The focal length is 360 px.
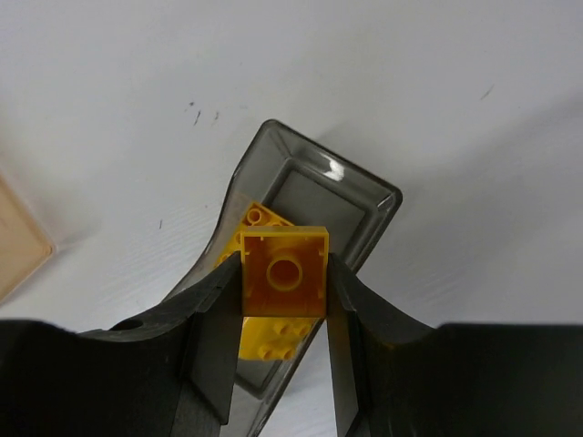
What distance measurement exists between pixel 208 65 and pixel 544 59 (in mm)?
227

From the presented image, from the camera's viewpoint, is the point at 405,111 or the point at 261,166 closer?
the point at 261,166

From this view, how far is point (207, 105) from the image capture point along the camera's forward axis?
0.839 feet

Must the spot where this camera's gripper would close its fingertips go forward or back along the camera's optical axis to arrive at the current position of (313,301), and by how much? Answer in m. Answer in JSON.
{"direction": "back", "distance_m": 0.021}

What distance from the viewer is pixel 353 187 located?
0.22 meters

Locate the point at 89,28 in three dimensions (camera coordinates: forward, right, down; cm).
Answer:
(27.2, -16.2, -14.4)

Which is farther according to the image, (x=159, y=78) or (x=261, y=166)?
(x=159, y=78)

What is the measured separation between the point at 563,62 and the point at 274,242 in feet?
0.76

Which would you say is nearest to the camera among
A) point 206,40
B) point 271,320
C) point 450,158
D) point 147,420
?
point 147,420

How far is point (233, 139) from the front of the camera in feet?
0.82

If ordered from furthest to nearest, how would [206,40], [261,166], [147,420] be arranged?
[206,40] → [261,166] → [147,420]

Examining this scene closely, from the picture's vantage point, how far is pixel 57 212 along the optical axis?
26.5cm

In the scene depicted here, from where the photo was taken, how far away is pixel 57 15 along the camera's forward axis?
0.907 ft

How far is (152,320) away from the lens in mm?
80

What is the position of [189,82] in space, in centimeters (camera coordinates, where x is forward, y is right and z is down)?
(25.9, -8.0, -9.7)

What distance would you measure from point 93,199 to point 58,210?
1.16 inches

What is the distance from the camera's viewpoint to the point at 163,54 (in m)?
0.26

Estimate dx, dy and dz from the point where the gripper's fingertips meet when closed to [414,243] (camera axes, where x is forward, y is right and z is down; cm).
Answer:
(8.2, 8.0, -0.1)

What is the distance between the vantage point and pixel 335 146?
0.794ft

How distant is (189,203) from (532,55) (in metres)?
0.25

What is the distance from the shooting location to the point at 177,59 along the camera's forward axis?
0.857ft

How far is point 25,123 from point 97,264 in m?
0.13

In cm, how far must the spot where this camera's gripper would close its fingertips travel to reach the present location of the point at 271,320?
4.6

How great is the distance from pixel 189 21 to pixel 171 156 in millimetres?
102

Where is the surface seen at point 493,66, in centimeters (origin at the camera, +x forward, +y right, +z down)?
(23.3, 12.7, -9.8)

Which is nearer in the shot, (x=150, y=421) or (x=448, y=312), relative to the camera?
(x=150, y=421)

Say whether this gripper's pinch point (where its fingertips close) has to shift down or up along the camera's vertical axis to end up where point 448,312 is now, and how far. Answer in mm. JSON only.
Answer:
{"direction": "down", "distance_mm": 42}
